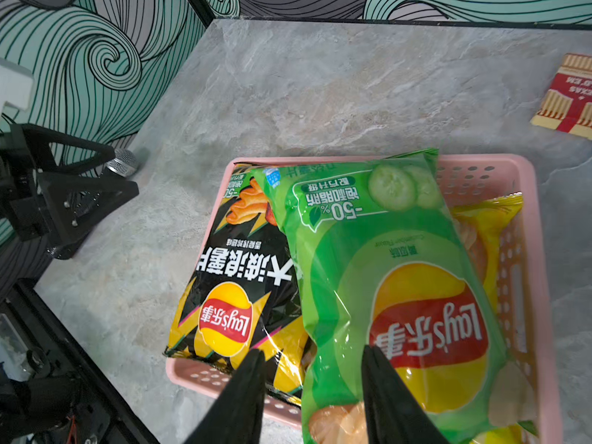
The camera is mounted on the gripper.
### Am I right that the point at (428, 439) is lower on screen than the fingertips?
yes

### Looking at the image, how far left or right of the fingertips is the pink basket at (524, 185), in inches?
right 7.6 in

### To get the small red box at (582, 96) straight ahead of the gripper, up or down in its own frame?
up

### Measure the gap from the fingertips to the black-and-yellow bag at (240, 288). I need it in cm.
around 13.8 cm

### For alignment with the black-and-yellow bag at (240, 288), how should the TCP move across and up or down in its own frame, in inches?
left 2.4 in; down 2.4 in

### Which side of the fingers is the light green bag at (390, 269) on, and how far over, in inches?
right 1.9 in

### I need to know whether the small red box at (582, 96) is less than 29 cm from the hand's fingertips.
no

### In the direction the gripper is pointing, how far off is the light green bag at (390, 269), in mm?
around 59 mm

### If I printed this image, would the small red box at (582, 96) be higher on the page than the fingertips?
yes

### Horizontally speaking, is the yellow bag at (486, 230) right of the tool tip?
yes

